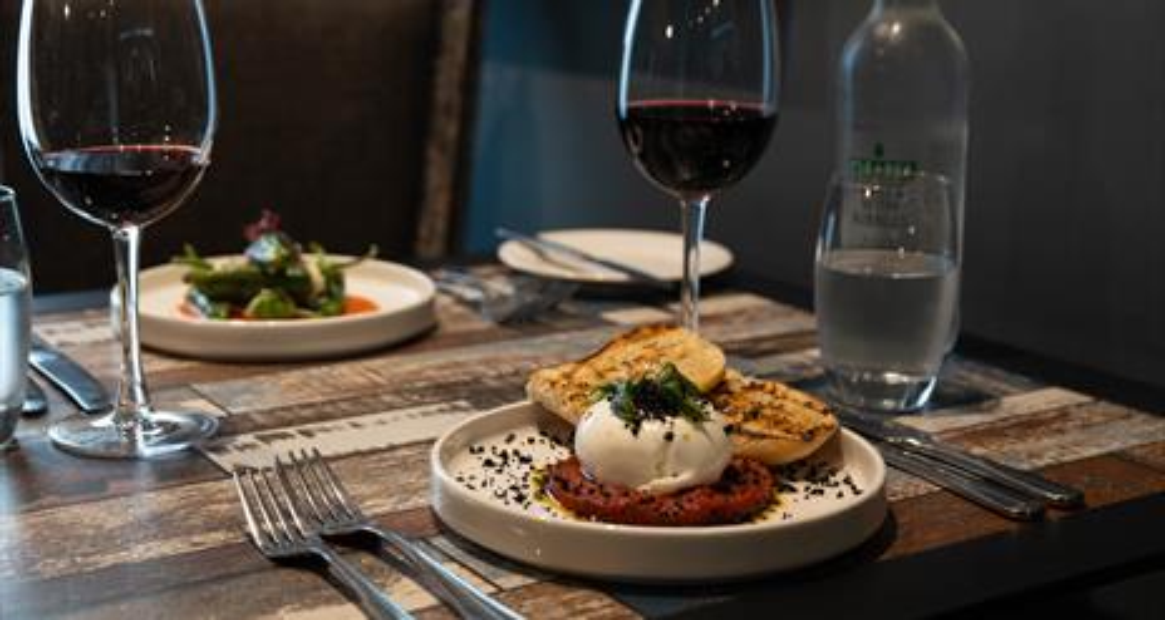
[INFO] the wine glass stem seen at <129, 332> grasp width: 0.01 m
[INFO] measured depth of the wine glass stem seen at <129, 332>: 1.29 m
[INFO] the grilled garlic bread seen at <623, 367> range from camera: 1.29 m
